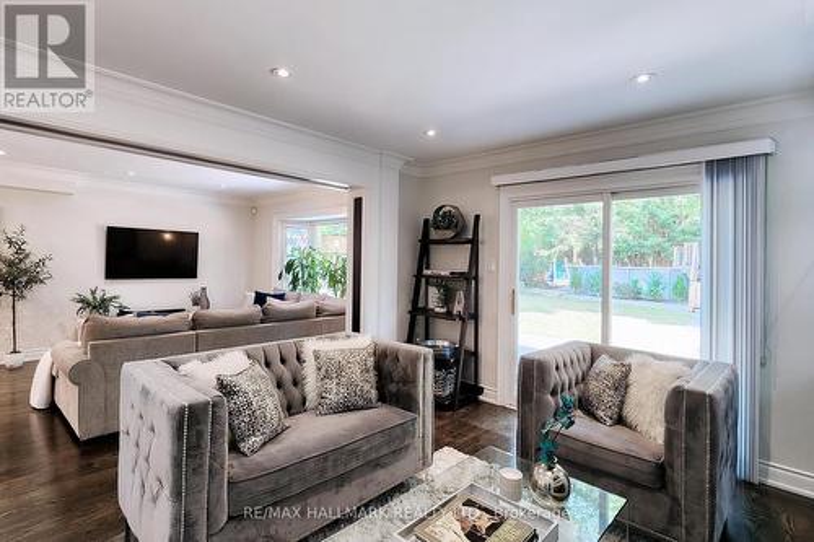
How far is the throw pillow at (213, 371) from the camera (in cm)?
209.2
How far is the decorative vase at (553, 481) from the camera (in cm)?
171.9
